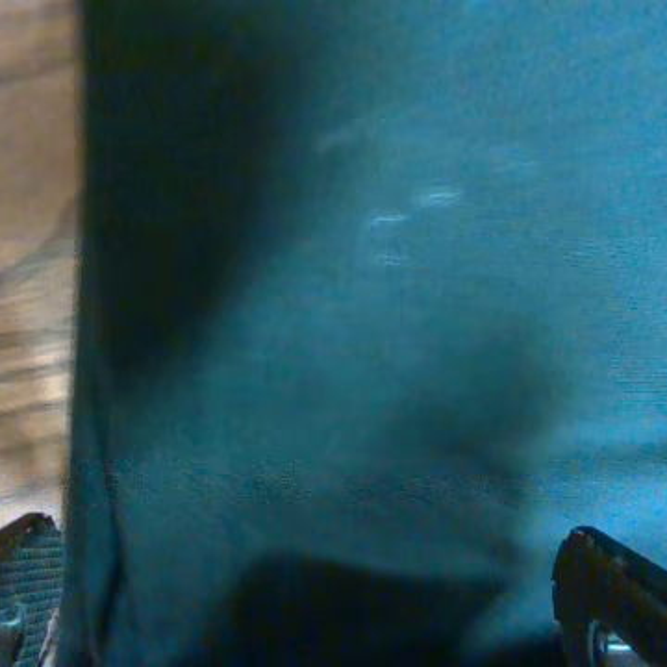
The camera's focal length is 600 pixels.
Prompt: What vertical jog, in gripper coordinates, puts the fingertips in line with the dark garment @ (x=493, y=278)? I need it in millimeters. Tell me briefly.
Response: The gripper should go 37 mm up.

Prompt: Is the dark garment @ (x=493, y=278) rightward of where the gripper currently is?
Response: yes

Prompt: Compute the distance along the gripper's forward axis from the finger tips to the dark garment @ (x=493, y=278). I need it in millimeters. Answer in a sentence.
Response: To be level with the dark garment @ (x=493, y=278), the gripper must still advance 23 mm.

